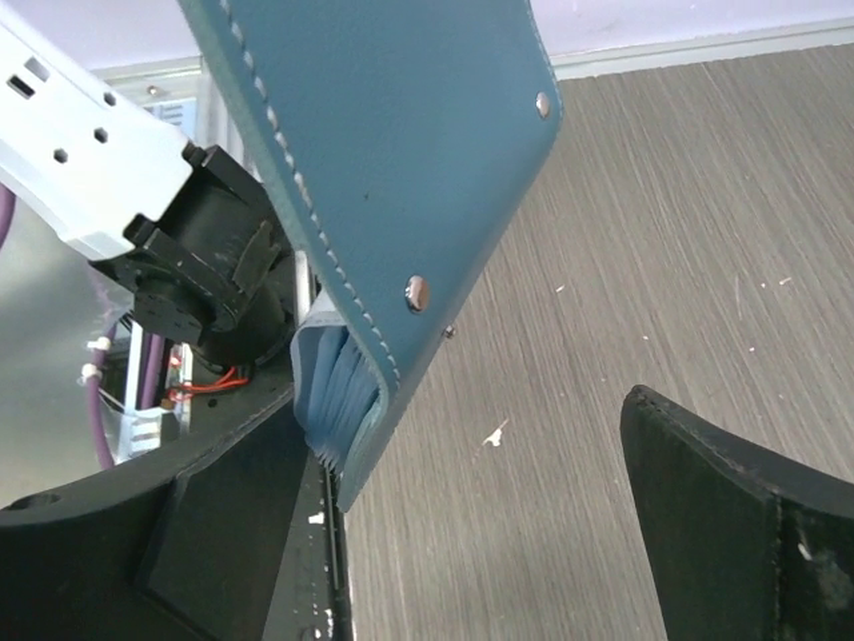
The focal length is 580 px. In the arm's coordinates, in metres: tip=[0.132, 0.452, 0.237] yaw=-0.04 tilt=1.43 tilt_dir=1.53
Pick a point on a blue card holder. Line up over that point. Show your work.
Blue card holder: pixel (391, 96)
Where the gripper would land: (461, 397)
Gap right in the image ~ -0.010 m
Gap up in the image ~ 0.015 m
Image right, in the arm's axes = (cos(yaw), sin(yaw)) = (cos(-0.04), sin(-0.04)) = (0.999, -0.040)
Image up, in the arm's axes = (-sin(yaw), cos(yaw)) = (0.040, 0.999)
Move = gap right * image right + gap up * image up = -0.010 * (0.999, -0.040) + 0.015 * (0.040, 0.999) = (-0.009, 0.015) m
New position = tip + move = (0.132, 0.452) + (-0.009, 0.015) = (0.123, 0.467) m
Distance to move = sqrt((-0.009)**2 + 0.015**2) = 0.017 m
Lined up already (within 0.02 m)? 0.017 < 0.02, so yes
